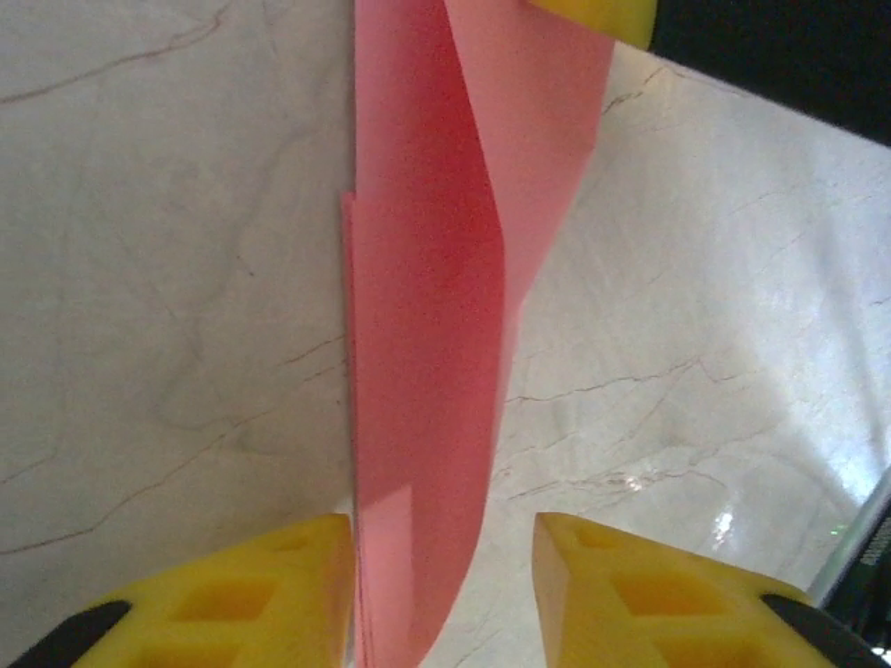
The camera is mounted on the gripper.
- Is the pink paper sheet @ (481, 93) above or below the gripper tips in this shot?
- above
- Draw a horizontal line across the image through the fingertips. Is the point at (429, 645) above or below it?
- below
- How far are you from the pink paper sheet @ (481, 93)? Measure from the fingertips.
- ~81 millimeters
